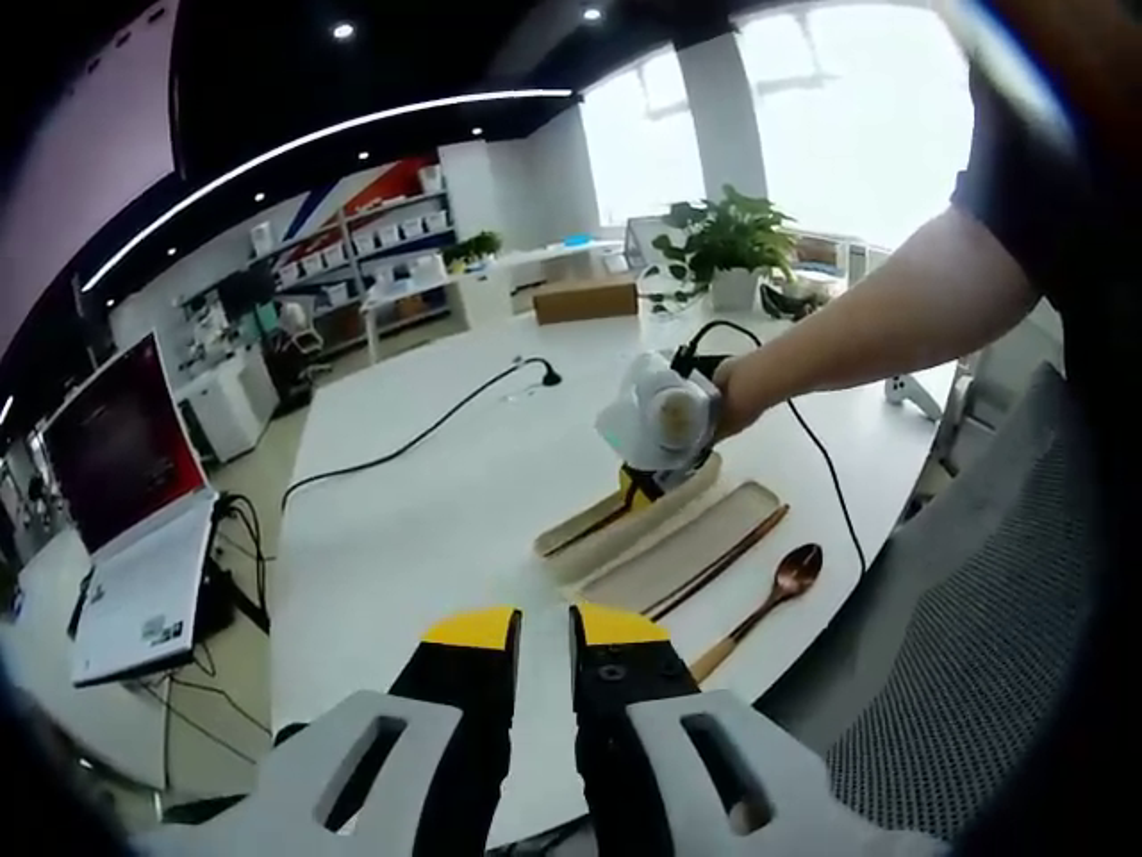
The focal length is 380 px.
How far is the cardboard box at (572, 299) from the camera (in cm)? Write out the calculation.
Actual size ≈ 29.9 cm
Opposite edges: (533, 304), (636, 293)
Size in pixels = √((636 - 533)² + (304 - 293)²) = 104 px
Depth = focal length · actual size / size in pixels = 380 · 29.9 / 104 = 109.2 cm
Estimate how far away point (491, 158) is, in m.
4.856
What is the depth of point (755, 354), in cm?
26.1
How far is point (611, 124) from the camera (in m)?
3.183
